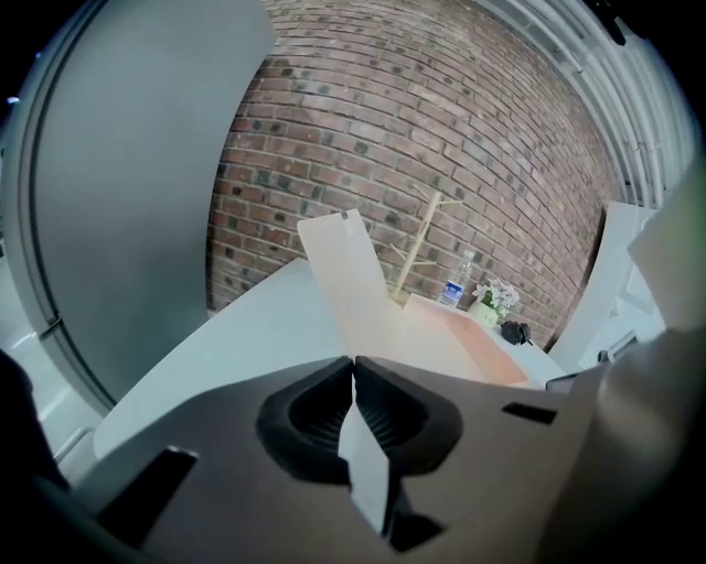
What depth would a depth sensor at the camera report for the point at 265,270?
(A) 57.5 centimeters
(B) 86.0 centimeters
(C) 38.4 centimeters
A

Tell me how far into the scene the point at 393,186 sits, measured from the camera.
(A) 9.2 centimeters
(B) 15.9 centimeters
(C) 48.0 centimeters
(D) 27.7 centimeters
C

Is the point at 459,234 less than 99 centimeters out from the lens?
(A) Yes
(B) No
A

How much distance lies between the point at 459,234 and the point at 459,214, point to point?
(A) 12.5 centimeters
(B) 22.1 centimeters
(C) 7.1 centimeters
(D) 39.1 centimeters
C

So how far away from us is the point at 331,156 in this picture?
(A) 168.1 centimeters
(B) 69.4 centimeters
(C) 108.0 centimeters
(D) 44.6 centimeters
D

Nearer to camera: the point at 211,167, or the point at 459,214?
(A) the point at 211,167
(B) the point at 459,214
A

